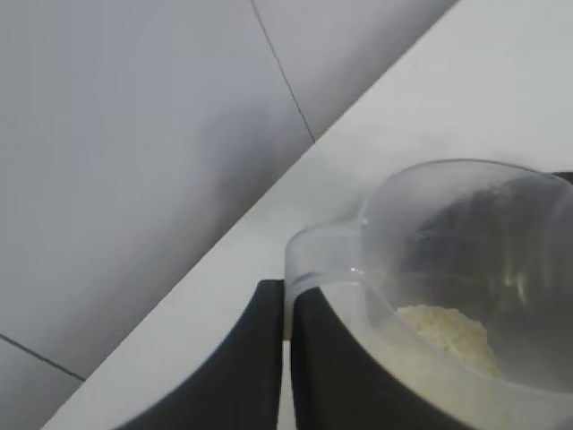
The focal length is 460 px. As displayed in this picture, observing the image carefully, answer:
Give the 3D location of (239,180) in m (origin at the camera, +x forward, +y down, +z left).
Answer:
(0.555, -0.027, 0.064)

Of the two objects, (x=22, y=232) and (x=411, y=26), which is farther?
(x=411, y=26)

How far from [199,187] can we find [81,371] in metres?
0.227

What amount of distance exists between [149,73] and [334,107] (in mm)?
273

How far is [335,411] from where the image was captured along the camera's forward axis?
6.4 cm

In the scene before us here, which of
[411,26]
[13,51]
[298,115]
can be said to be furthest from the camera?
[411,26]

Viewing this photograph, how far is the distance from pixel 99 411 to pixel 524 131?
17.68 inches

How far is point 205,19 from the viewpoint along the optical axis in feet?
1.491

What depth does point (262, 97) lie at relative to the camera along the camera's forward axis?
0.538 meters

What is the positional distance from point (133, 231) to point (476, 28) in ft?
1.473

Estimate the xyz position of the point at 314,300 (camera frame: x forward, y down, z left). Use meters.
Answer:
(0.105, 0.022, -0.005)

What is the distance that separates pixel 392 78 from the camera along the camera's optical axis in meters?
0.549

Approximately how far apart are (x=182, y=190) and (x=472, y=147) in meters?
0.296

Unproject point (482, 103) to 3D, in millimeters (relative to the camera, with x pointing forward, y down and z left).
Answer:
(455, -97, -185)

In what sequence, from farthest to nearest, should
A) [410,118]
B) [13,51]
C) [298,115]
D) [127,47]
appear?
[298,115]
[410,118]
[127,47]
[13,51]

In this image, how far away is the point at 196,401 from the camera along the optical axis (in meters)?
0.068

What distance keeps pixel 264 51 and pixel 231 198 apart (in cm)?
17.3

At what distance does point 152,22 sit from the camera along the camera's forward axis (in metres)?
0.418

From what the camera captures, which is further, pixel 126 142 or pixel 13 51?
pixel 126 142

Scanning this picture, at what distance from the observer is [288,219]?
46.7 centimetres

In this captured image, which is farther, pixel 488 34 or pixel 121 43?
pixel 488 34

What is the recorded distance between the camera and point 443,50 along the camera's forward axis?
1.781ft

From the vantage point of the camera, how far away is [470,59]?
51.0 cm
